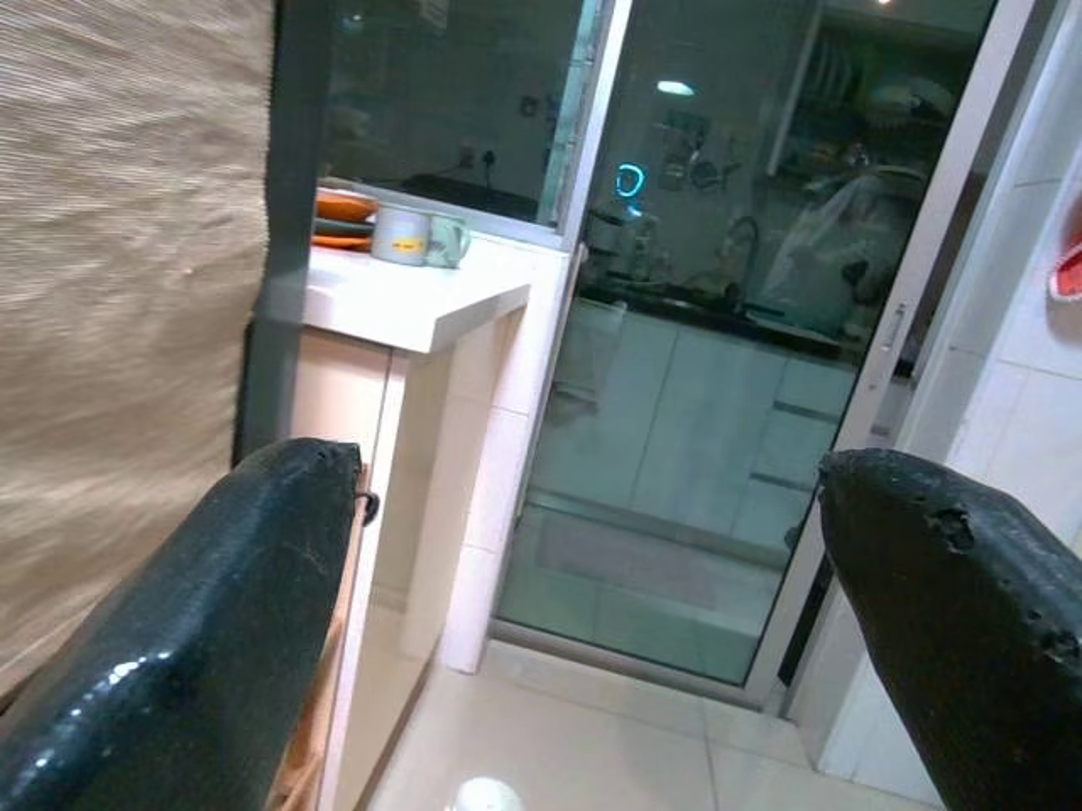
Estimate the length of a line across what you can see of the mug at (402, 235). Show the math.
Physical span ≈ 7.2 cm
Endpoints: (375, 230), (428, 240)
Span in the image = √((428 - 375)² + (240 - 230)²) = 54 px
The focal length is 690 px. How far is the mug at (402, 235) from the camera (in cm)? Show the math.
Distance = focal length × physical span / span in the image = 690 × 7.2 / 54 = 92.0 cm
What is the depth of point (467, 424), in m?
0.965
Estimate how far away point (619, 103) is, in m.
1.157
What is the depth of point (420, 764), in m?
1.059
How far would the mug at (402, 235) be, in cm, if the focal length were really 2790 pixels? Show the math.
Distance = focal length × physical span / span in the image = 2790 × 7.2 / 54 = 372.0 cm
